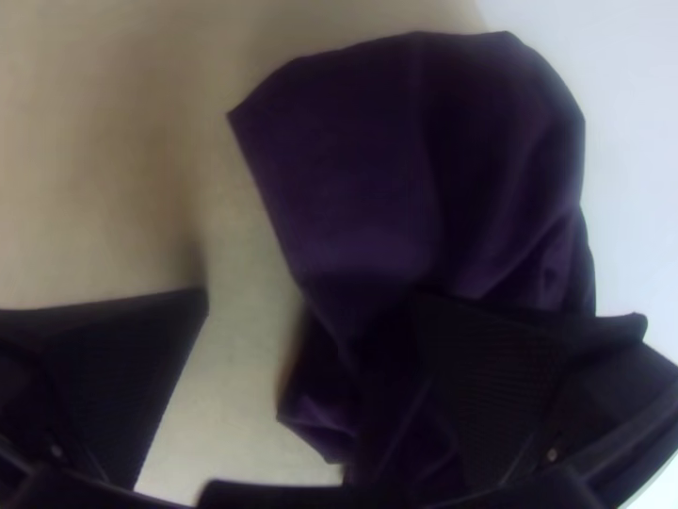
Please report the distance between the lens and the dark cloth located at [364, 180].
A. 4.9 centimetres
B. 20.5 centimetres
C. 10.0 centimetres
C
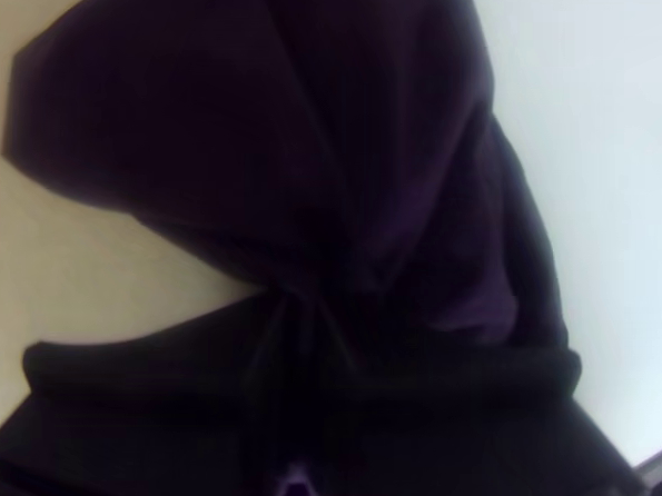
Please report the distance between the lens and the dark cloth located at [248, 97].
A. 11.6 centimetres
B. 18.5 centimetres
A
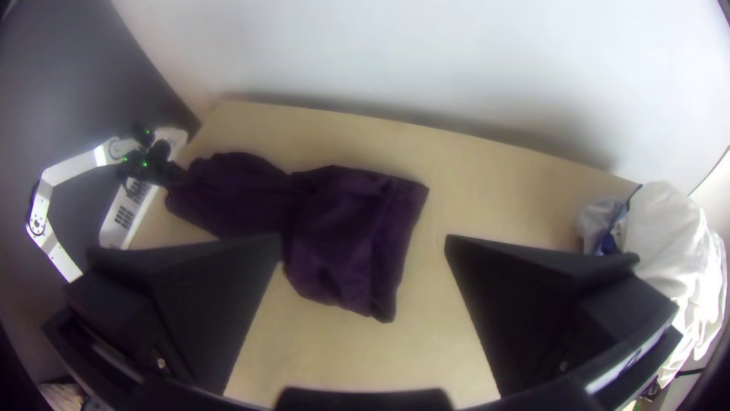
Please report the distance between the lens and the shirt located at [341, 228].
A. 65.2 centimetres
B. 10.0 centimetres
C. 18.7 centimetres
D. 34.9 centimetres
D
